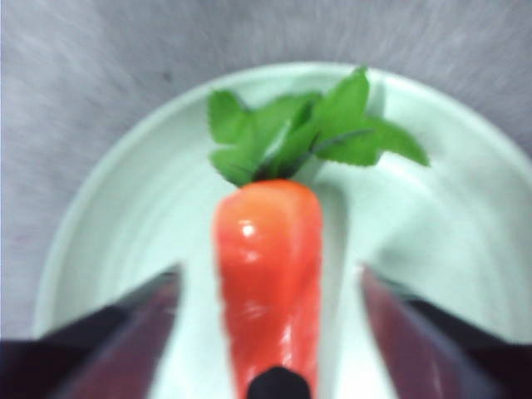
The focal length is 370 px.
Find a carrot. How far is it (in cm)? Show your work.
Location: (270, 275)
Edges: (263, 181), (278, 365)
Size in pixels = sqrt((278 - 263)^2 + (365 - 181)^2) = 185 px
Real size: about 6.0 cm
Depth = focal length * real size / size in pixels = 370 * 6.0 / 185 = 12.0 cm
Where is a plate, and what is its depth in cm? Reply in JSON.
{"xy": [125, 216], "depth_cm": 17.7}
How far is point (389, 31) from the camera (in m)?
0.169
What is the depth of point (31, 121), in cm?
19.7
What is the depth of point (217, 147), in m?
0.173
